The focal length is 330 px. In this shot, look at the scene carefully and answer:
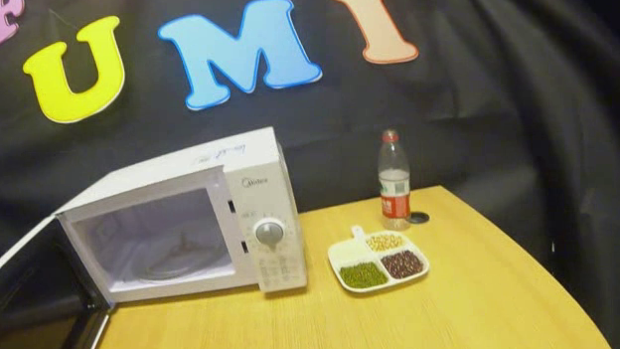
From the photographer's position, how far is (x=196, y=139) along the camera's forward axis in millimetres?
753

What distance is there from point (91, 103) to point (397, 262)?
31.86 inches

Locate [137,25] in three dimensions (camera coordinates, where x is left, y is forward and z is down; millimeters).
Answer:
(381, 649, -465)

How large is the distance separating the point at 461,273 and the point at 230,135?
60.9 cm

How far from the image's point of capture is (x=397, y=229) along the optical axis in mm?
649

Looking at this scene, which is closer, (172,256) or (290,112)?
(172,256)

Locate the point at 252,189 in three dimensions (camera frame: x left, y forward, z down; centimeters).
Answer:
(7.8, 43.2, 2.3)

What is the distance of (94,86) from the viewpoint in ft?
2.16

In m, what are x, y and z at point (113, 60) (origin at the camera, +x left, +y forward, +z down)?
(0.452, 0.656, -0.365)

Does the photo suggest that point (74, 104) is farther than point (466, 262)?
Yes

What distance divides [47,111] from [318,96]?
2.348 ft

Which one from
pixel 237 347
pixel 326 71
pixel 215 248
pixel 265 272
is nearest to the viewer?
pixel 237 347

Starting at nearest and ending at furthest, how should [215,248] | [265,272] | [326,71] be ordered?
1. [265,272]
2. [215,248]
3. [326,71]

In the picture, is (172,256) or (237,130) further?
(237,130)

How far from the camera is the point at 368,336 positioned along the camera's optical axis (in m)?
0.37

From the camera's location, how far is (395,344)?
35.0cm

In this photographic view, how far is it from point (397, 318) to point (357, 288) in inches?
3.51

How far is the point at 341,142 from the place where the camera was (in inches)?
31.99

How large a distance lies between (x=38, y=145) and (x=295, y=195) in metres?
0.74

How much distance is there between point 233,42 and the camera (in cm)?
71.4

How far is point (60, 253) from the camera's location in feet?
1.24

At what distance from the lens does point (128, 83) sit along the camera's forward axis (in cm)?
68.1

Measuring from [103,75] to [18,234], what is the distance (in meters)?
0.65
